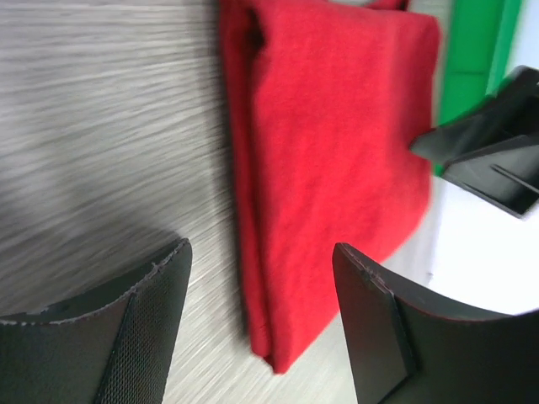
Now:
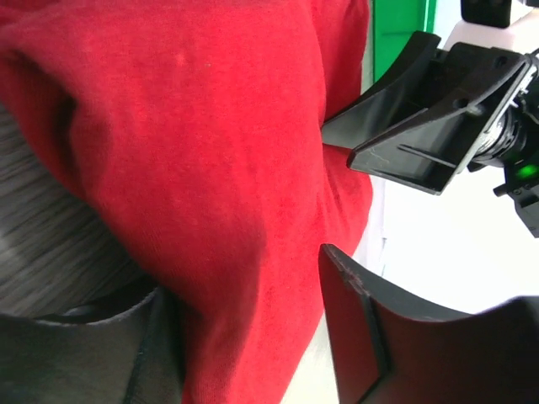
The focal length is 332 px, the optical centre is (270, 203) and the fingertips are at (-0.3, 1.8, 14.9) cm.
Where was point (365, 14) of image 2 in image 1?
[437, 43]
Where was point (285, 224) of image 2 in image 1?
[348, 183]
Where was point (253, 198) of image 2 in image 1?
[332, 152]
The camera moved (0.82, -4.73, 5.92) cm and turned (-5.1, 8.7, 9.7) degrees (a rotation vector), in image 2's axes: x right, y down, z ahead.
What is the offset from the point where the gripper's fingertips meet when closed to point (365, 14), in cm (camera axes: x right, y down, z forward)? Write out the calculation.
Match in image 1: (437, 43)
Lens distortion: small, but the shift is too small to rely on once the turn is undone
Estimated depth ≈ 23.8 cm
Right of the camera ≈ 6.9 cm
Down from the camera ≈ -13.8 cm
Offset = (right, down, depth) − fingertips = (6.9, -13.8, 23.8) − (-0.3, 1.8, 14.9) = (7.2, -15.6, 8.9) cm
Between the fingers? no
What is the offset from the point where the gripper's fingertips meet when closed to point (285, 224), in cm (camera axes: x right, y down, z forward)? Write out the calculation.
Match in image 1: (348, 183)
Lens distortion: small
Without the rotation = (348, 183) rotated by (5.1, -8.7, -9.7) degrees = (290, 145)
Shift in y = 145 − 224 = -79 px
Pixels from centre = 145 − 203 = -58 px
Depth = (focal length × move down − pixels from centre × move ahead) / shift = (332 × (-4.73) − (-58) × 5.92) / (-79) = (-1570.36 − (-343.36)) / (-79) = -1227 / (-79) = 15.5 cm
Right of the camera = (x − centre x) × depth / focal length = (285 − 270) × 15.5 / 332 = 0.7 cm
Down from the camera = (y − centre y) × depth / focal length = (224 − 203) × 15.5 / 332 = 1.0 cm
Offset = (right, down, depth) − fingertips = (0.7, 1.0, 15.5) − (-0.3, 1.8, 14.9) = (1.0, -0.8, 0.6) cm
Between the fingers? maybe
